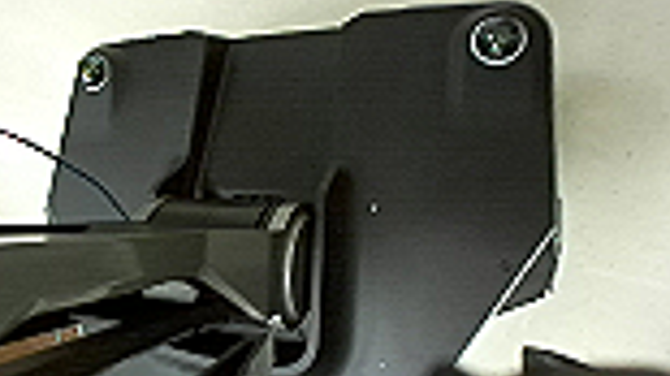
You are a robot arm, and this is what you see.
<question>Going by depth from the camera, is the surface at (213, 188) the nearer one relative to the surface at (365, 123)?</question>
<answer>no</answer>
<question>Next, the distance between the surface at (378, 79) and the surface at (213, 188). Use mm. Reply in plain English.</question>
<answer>Straight-line distance, the surface at (378, 79) to the surface at (213, 188): 247 mm.</answer>
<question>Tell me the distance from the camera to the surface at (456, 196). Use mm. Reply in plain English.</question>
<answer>The surface at (456, 196) has a depth from the camera of 394 mm.</answer>
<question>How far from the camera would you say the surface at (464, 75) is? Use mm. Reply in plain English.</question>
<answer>The depth of the surface at (464, 75) is 410 mm.</answer>
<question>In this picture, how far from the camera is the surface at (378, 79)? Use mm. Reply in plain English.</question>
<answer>The z-distance from the camera to the surface at (378, 79) is 433 mm.</answer>
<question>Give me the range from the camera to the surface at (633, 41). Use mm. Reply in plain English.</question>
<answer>By my estimate, the surface at (633, 41) is 610 mm from the camera.</answer>
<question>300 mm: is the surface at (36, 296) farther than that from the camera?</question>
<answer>no</answer>
